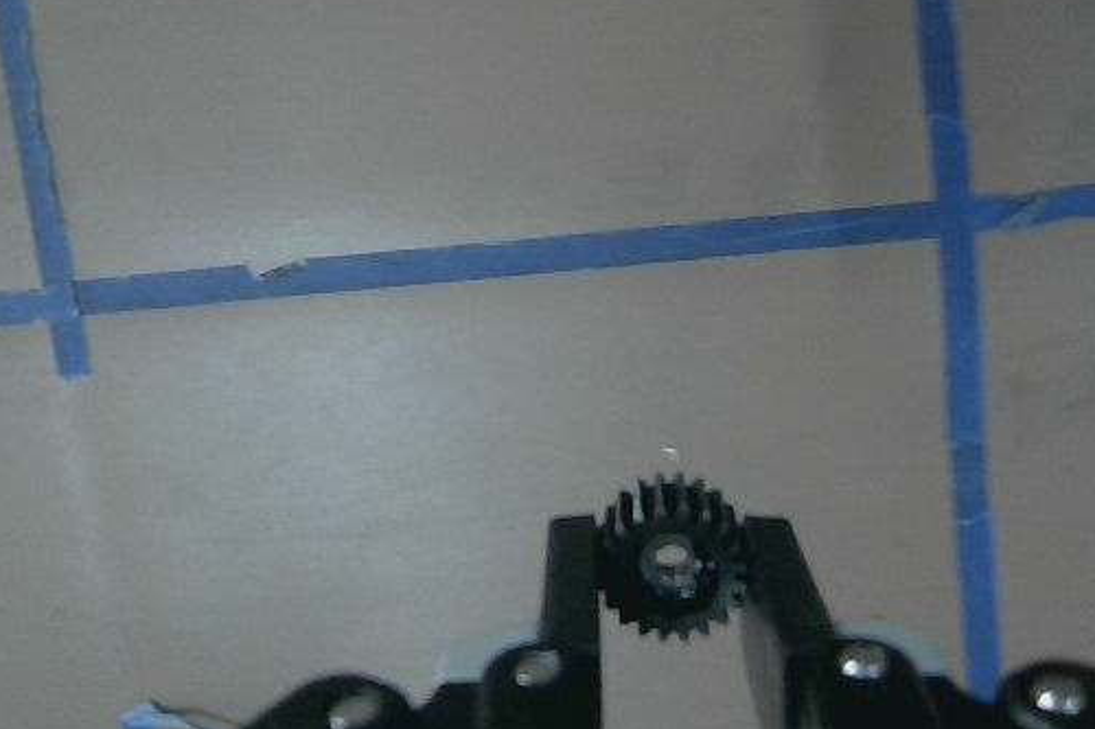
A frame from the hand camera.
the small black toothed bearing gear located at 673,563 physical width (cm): 2.0
